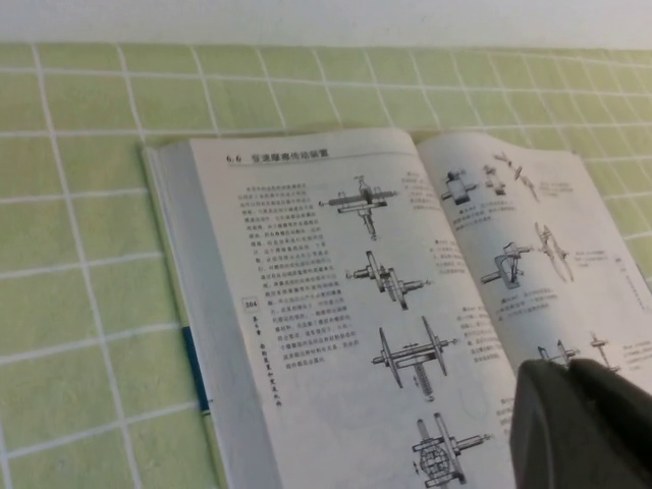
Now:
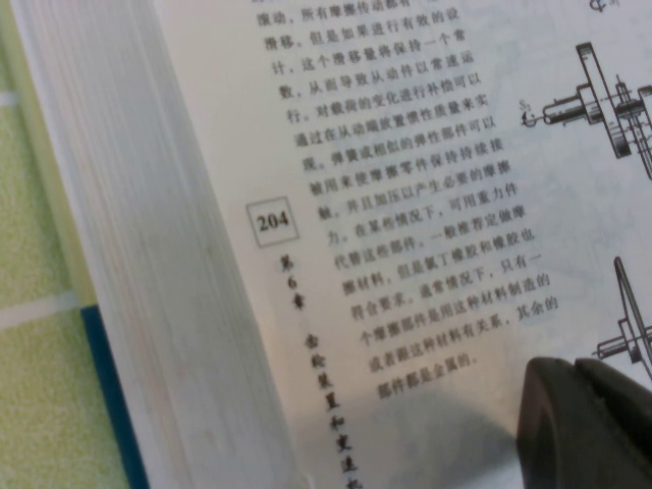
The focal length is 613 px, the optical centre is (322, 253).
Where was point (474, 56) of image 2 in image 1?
[328, 252]
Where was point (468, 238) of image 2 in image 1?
[325, 316]
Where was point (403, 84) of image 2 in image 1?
[301, 260]
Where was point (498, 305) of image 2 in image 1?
[336, 341]
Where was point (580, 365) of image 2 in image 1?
on the gripper
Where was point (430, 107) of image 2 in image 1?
[311, 268]
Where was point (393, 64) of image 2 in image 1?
[298, 253]
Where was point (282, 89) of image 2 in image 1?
[257, 259]
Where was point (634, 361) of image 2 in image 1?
[386, 366]
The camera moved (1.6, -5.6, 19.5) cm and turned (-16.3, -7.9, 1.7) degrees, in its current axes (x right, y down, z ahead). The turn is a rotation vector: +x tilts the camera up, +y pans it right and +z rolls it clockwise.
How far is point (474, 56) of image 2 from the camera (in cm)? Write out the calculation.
Match in image 1: (328, 252)
Lens distortion: small
With the camera's turn undone = (328, 252) rotated by (16.3, 7.9, -1.7) degrees = (413, 70)
Disparity in x = 413 - 474 = -61 px
Pixels from centre = 413 - 322 = 91 px
Depth = (focal length * move right - pixels from centre * move ahead) / disparity = (613 * 1.6 - 91 * 19.5) / (-61) = (980.8 - 1774.5) / (-61) = -793.7 / (-61) = 13.0 cm
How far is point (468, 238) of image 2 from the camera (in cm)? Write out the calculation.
Match in image 1: (325, 316)
Lens distortion: small
With the camera's turn undone = (325, 316) rotated by (16.3, 7.9, -1.7) degrees = (410, 138)
Disparity in y = 138 - 238 = -100 px
Pixels from centre = 138 - 253 = -115 px
Depth = (focal length * move down - pixels from centre * move ahead) / disparity = (613 * (-5.6) - (-115) * 19.5) / (-100) = (-3432.8 - (-2242.5)) / (-100) = -1190.3 / (-100) = 11.9 cm
